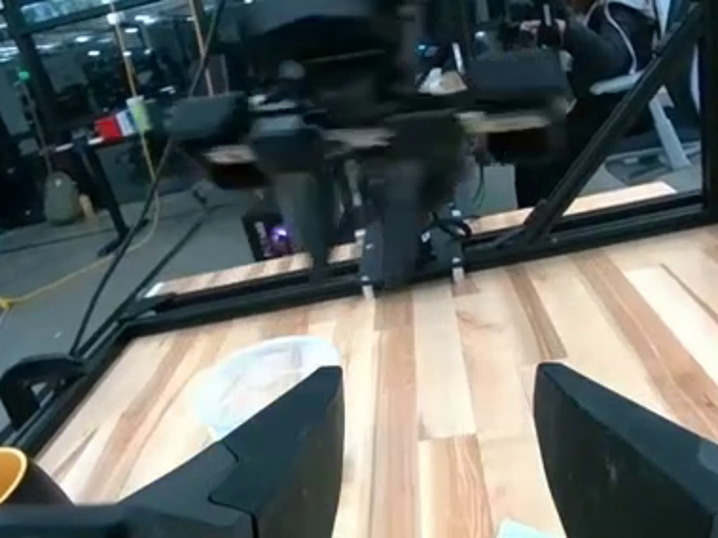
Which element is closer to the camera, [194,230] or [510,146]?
[510,146]

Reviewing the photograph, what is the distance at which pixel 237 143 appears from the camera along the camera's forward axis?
0.312 m

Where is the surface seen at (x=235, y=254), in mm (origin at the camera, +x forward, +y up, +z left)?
(3442, 77, 677)

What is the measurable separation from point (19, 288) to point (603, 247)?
3992 millimetres

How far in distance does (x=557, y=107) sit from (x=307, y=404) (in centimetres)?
21.6

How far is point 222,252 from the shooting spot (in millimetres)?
3540

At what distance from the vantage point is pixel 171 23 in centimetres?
435.7

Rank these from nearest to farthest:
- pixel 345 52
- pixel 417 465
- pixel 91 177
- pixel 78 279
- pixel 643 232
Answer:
pixel 345 52
pixel 417 465
pixel 643 232
pixel 78 279
pixel 91 177

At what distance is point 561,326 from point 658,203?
278mm

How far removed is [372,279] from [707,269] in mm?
358

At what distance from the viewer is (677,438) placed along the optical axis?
73 millimetres

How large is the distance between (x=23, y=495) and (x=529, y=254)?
21.86 inches

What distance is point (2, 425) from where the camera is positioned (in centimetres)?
239.2

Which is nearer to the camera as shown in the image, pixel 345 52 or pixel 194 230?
pixel 345 52

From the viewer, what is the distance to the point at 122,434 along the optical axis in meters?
0.574

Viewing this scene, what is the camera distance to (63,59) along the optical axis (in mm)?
4381

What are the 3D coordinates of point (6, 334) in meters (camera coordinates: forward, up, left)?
(3.340, -0.351, 1.879)

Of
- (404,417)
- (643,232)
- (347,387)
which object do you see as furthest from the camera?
(643,232)

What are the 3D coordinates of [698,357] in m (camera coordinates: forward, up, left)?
(0.468, -0.070, -0.268)

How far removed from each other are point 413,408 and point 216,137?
28.8 centimetres

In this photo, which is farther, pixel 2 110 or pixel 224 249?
pixel 2 110

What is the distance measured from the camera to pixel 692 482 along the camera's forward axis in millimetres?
62

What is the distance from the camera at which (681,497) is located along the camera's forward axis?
6.0cm
